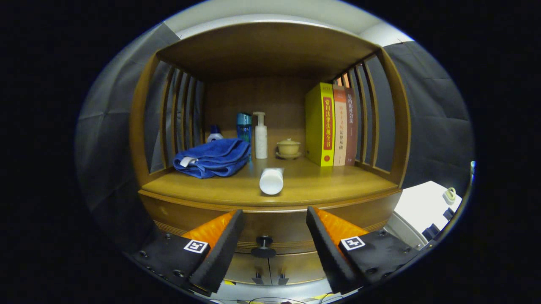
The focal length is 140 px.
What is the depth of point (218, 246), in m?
0.071
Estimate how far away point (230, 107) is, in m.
0.527
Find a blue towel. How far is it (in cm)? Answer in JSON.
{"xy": [222, 155], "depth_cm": 32.5}
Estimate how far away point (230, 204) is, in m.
0.189
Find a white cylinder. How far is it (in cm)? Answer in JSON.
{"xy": [271, 180], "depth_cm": 20.5}
